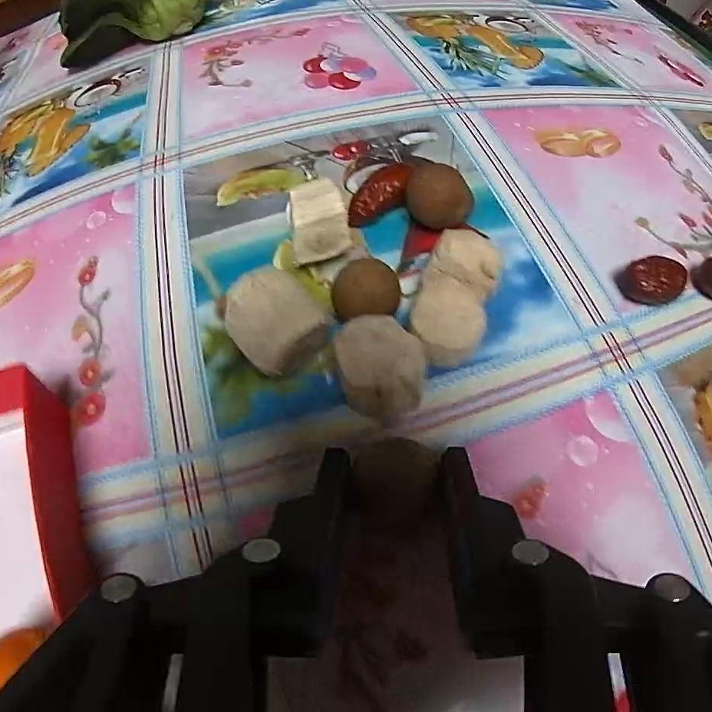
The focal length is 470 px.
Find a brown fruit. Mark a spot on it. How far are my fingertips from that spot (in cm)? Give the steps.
Where the fingertips would meet: pixel (390, 468), depth ≈ 13.1 cm
Brown fruit: pixel (436, 194), depth ≈ 15.7 cm
Forward = object depth - fingertip depth = 15.7 - 13.1 = 2.6 cm
Right of the fingertips ≈ 1.6 cm
Down from the fingertips ≈ -8.7 cm
Distance = √(forward² + right² + down²) = √(2.6² + 1.6² + (-8.7)²) = 9.2 cm
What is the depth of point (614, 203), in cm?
19.1
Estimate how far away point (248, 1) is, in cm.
29.6
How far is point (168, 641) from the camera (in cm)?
6.5
